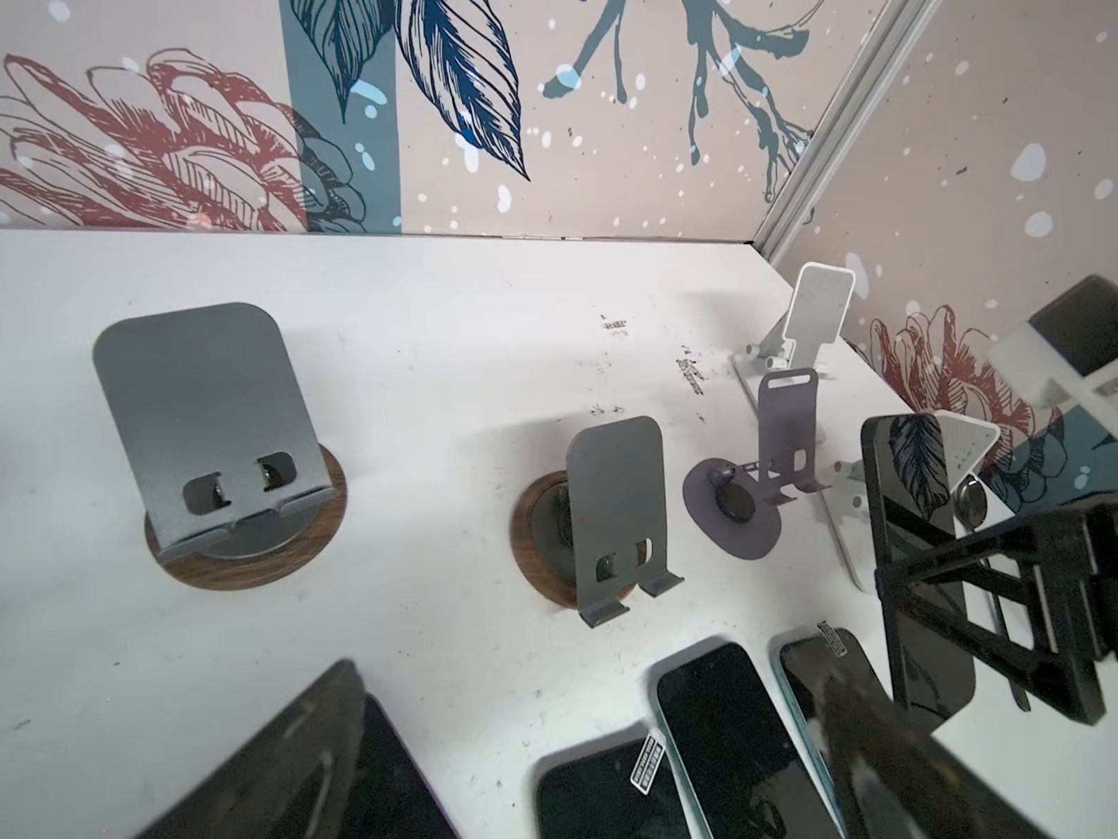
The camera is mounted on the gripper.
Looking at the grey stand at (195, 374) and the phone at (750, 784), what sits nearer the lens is the grey stand.
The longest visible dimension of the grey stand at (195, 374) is 11.9 centimetres.
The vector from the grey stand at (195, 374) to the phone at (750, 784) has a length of 33.4 centimetres.
